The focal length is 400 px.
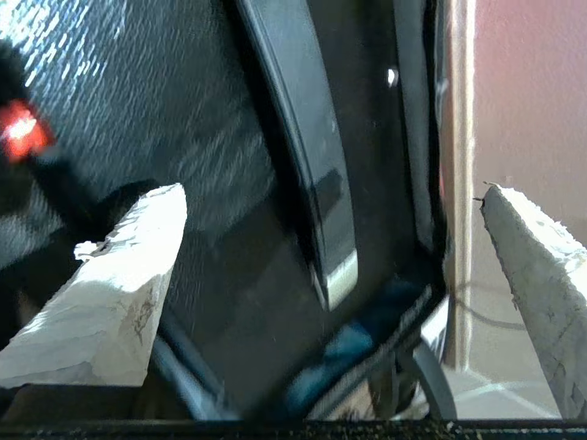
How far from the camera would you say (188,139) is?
0.462 feet

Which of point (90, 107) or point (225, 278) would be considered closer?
point (90, 107)

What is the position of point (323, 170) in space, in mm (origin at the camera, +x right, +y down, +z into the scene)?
(13, -22, 174)

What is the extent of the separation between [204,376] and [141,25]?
14.2 centimetres

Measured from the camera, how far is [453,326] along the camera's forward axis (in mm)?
659

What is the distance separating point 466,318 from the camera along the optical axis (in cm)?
63.1

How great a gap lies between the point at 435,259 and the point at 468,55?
0.25 m

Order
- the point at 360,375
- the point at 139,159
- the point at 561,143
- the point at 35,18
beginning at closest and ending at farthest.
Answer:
1. the point at 35,18
2. the point at 139,159
3. the point at 360,375
4. the point at 561,143

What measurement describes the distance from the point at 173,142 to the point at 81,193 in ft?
0.11

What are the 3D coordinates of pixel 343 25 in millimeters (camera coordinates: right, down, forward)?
(22, -87, 175)

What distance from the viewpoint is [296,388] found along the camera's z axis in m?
0.22

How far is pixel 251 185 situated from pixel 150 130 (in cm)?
4.7

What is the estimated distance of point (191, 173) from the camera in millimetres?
146

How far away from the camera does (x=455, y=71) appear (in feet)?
1.37

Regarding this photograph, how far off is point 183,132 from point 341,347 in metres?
0.17

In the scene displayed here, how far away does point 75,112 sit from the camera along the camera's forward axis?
11.4 cm

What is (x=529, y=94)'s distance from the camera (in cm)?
38.3

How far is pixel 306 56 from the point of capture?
15.3 centimetres

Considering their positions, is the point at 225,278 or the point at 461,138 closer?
the point at 225,278

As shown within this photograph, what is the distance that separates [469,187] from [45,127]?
483 mm

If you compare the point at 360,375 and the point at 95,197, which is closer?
the point at 95,197

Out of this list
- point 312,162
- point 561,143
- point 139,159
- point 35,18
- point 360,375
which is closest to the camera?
point 35,18

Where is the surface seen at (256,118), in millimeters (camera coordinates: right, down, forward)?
(-15, -40, 157)
